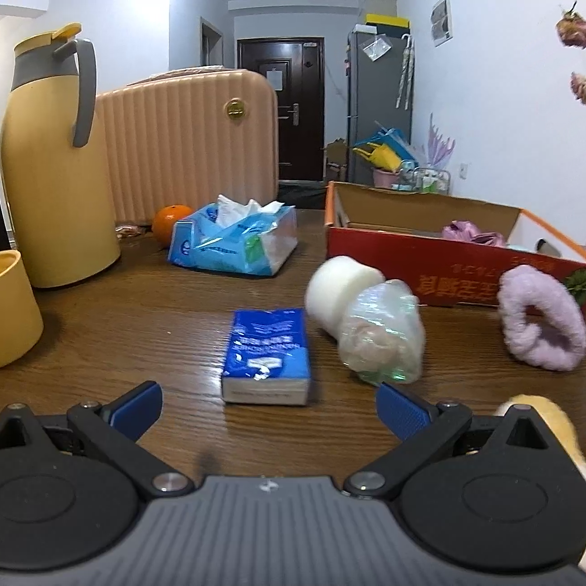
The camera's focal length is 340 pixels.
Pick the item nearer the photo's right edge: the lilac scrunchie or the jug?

The lilac scrunchie

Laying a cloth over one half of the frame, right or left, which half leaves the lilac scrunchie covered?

Right

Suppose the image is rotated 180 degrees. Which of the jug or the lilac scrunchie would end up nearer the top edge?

The lilac scrunchie

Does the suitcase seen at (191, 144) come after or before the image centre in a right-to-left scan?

After

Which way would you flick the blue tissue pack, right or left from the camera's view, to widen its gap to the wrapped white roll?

Left

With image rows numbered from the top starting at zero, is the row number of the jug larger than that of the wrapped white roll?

No

